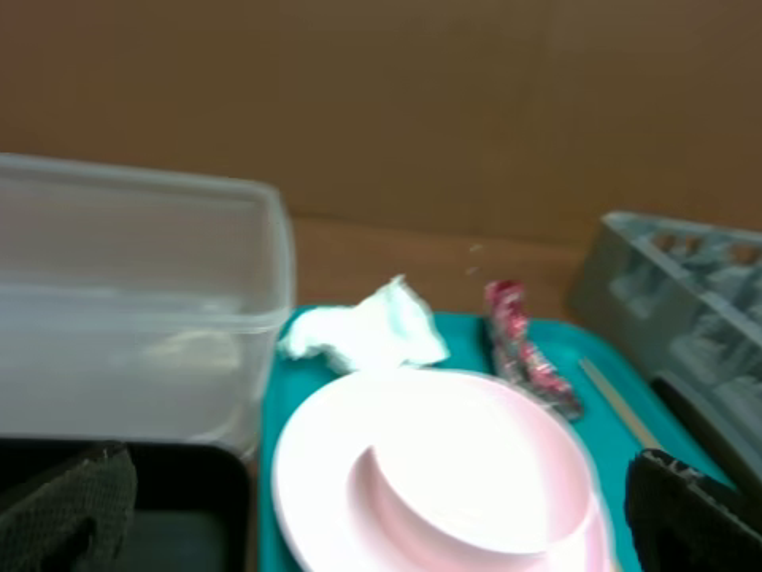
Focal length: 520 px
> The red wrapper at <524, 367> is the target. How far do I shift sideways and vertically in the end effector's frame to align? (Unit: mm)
It's 107 mm right and 155 mm down in the gripper's frame.
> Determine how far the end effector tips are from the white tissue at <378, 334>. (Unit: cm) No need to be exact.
30 cm from the fingertips.
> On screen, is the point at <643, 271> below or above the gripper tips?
In the image, the point at <643, 271> is above the gripper tips.
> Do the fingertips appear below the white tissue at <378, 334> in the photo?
Yes.
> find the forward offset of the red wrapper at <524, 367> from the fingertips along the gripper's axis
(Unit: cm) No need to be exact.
25 cm ahead.
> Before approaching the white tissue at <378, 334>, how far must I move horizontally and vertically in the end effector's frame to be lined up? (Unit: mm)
Go 4 mm left and 134 mm down.
